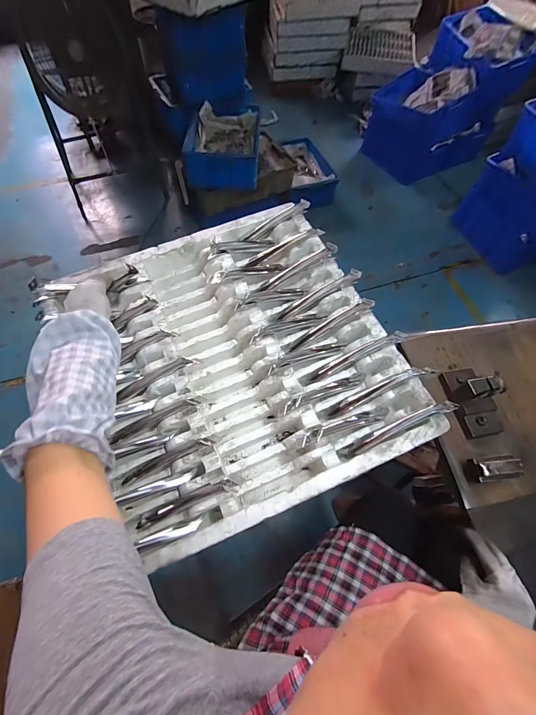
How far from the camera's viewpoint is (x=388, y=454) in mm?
463

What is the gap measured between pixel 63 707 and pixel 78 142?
2.73m

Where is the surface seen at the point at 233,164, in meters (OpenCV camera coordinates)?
(-0.167, -0.885, 1.516)

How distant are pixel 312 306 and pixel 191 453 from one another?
13.67 inches

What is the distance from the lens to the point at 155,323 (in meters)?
0.57

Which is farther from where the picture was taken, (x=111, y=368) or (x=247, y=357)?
(x=247, y=357)

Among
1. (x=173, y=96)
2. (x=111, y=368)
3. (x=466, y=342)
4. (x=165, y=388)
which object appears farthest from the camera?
(x=173, y=96)

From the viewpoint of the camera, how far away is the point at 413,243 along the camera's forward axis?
1819 mm

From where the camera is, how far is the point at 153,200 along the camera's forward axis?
1.99 meters

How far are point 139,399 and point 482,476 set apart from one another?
1.917 feet

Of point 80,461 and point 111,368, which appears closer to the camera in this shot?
point 80,461

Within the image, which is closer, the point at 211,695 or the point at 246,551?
the point at 211,695

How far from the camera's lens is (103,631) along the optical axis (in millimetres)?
161

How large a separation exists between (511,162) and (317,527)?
1.84 metres

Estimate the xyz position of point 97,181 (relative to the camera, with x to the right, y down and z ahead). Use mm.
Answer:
(-1091, -1111, 2024)

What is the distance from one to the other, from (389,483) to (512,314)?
3.949 ft

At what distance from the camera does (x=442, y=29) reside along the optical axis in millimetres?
1860

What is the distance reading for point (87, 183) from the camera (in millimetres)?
1989

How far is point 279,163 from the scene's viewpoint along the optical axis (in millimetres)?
1772

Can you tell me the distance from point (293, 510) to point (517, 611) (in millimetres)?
856

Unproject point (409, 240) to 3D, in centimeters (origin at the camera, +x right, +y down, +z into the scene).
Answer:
(77.2, -63.5, 183.3)

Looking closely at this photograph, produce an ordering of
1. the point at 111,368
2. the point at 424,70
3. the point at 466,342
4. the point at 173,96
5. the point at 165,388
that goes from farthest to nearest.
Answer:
the point at 424,70, the point at 173,96, the point at 466,342, the point at 165,388, the point at 111,368

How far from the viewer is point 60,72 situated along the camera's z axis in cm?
179.7
